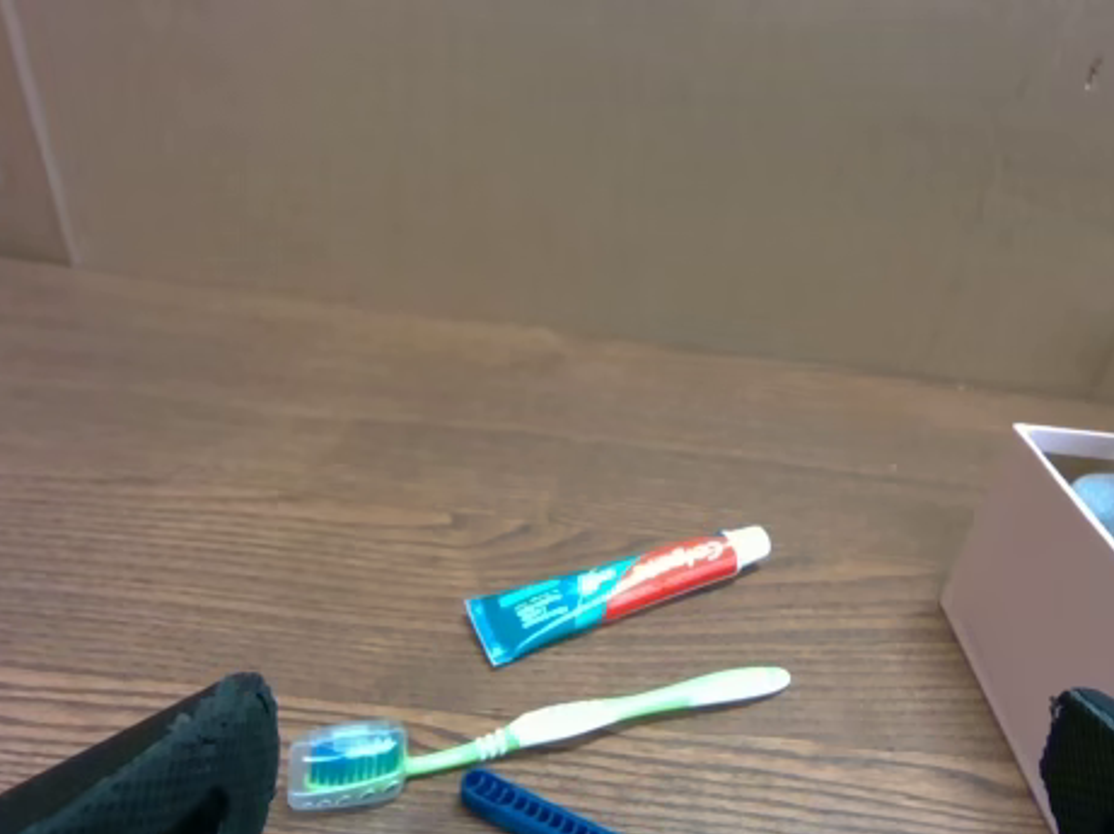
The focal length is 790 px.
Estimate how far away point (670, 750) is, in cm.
29.3
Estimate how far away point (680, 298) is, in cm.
60.0
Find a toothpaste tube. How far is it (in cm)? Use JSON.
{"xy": [554, 607], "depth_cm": 33.3}
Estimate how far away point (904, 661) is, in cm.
35.3
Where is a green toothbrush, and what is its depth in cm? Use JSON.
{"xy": [351, 762], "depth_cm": 24.9}
